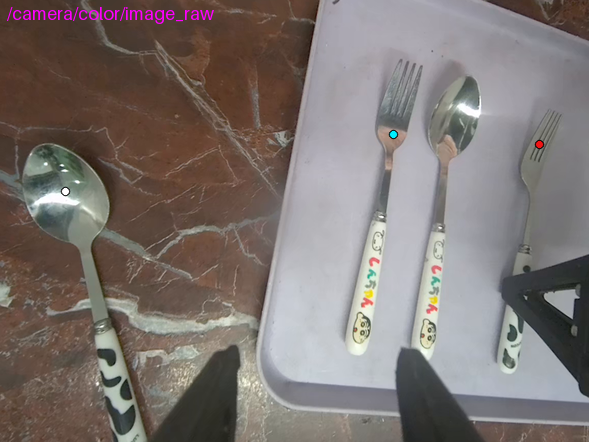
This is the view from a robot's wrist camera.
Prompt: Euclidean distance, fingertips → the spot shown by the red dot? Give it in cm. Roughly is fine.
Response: approx. 25 cm

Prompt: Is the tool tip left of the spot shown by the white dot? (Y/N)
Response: N

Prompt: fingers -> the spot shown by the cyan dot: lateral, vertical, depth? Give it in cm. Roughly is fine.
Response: right by 5 cm, up by 0 cm, forward by 16 cm

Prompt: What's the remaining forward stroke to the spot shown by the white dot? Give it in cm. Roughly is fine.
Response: approx. 9 cm

